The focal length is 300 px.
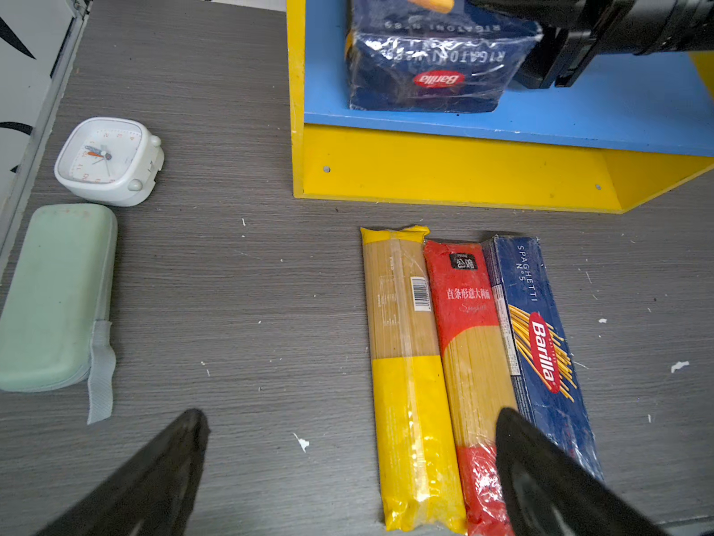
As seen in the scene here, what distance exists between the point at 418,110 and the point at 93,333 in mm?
364

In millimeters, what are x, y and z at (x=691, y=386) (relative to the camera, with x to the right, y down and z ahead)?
(437, 145, 414)

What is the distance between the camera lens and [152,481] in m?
0.074

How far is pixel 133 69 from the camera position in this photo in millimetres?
405

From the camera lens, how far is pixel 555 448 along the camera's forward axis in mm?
78

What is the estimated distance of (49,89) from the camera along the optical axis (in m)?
0.428

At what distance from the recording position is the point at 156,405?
0.301m

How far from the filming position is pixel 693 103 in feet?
1.191

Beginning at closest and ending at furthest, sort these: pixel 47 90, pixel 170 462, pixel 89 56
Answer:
pixel 170 462 < pixel 89 56 < pixel 47 90

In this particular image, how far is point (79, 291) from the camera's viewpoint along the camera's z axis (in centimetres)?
28.0

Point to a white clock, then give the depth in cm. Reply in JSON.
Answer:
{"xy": [109, 160], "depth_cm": 32.5}

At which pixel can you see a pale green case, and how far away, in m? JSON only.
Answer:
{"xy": [51, 297], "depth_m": 0.272}

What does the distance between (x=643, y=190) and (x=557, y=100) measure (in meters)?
0.243

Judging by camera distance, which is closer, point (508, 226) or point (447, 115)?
point (447, 115)

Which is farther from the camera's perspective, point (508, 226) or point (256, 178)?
point (508, 226)

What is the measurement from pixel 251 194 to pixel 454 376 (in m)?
0.318

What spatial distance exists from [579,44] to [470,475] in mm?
365

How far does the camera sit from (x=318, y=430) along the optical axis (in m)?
0.322

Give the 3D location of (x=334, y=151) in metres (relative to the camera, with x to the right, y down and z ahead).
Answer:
(-0.032, -0.152, 0.410)
